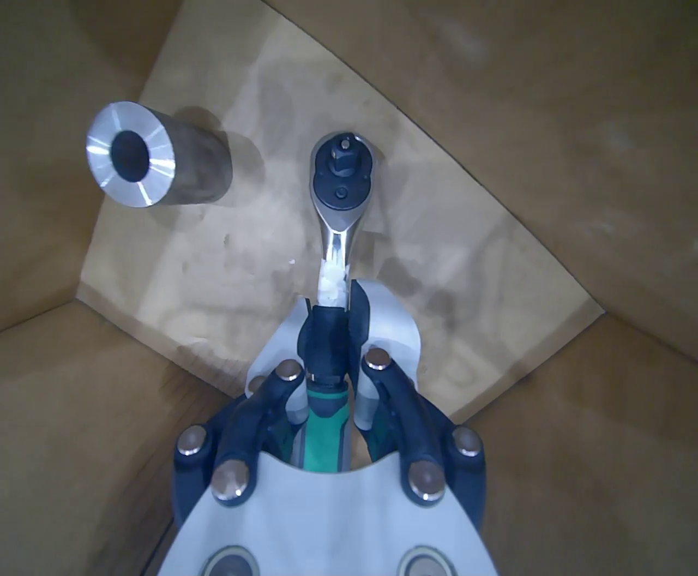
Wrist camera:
> Need depth of point (449, 495) from the camera.
Roughly 0.069m.
> How far does point (228, 383) sit from point (449, 495)?
Roughly 0.184m.
> Give me the depth of point (431, 490).
Roughly 0.066m.
> Need depth of point (79, 57) from the camera.
Roughly 0.113m.
